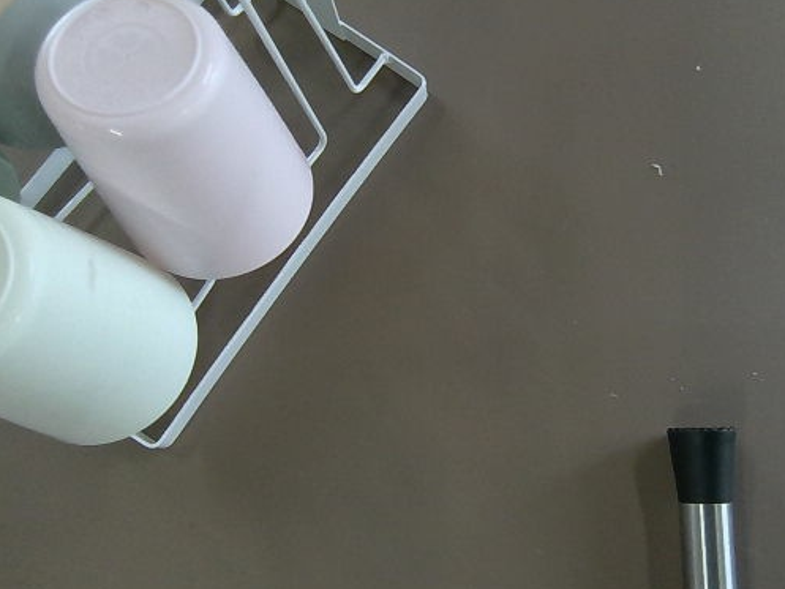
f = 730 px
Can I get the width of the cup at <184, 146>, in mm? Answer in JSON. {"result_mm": 61}
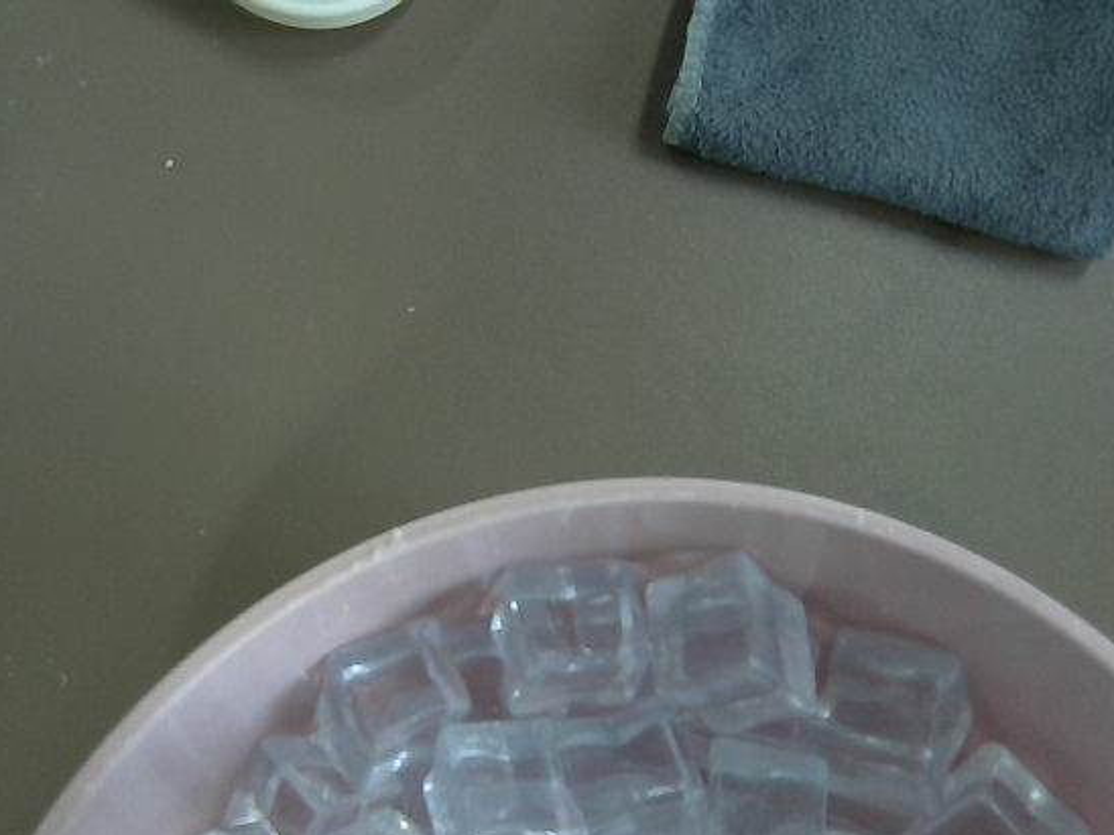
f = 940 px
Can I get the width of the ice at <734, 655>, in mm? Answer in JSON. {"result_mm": 28}
